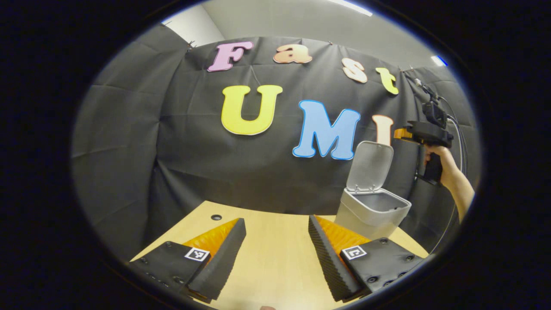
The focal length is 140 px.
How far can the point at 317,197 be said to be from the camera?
0.669 meters

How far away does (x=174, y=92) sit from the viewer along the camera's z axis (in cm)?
58.4

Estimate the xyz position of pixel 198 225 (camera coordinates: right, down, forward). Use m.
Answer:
(-0.343, 0.334, 0.462)

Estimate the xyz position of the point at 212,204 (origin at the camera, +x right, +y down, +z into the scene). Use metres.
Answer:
(-0.364, 0.295, 0.672)

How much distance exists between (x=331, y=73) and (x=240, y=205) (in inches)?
36.28

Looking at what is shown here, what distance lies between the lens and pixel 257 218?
62.1 cm

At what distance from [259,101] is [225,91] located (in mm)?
190

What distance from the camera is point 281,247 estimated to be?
1.384 ft

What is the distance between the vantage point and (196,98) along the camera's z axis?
592 millimetres

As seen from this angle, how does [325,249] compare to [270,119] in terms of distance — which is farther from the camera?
[270,119]

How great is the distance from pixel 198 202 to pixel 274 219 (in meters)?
0.489

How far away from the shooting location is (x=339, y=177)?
642 millimetres

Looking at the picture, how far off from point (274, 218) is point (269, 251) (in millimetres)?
244

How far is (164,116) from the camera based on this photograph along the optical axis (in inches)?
24.20

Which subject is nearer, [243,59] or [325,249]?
[325,249]

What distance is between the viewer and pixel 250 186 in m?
0.670

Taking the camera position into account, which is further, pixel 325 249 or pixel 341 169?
pixel 341 169

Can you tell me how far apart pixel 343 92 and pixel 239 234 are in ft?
2.359

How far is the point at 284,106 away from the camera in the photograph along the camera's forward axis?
22.99 inches

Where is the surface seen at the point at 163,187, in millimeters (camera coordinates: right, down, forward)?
(-796, 231, 699)

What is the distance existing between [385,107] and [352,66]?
1.006 ft
